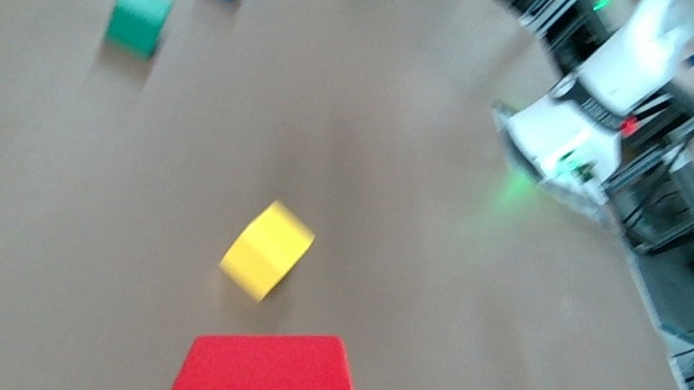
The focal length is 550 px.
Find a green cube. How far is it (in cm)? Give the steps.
Position in the image: (144, 4)
Endpoints: (114, 7), (161, 26)
Span in the image = √((161 - 114)² + (26 - 7)²) = 51 px
True span ≈ 4.9 cm
Distance from the camera = focal length · true span / span in the image = 550 · 4.9 / 51 = 52.8 cm
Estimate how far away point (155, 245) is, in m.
0.461
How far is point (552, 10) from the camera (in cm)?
151.4
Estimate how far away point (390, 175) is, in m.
0.709
